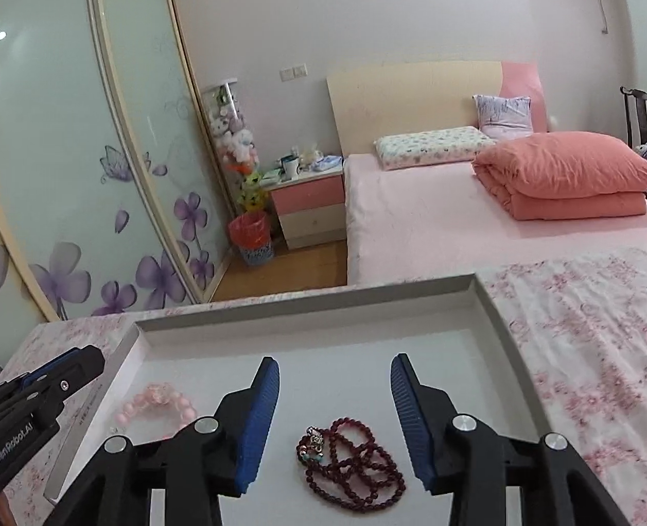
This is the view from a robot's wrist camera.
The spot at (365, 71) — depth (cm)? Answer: 171.4
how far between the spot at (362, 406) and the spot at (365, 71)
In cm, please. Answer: 201.2
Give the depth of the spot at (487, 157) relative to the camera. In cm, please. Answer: 112.3
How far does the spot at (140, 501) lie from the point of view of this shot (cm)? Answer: 5.1
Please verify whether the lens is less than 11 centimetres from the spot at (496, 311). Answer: No
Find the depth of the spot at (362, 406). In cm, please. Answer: 19.0
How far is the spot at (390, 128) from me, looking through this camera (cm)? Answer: 186.8
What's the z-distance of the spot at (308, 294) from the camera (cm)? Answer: 25.6
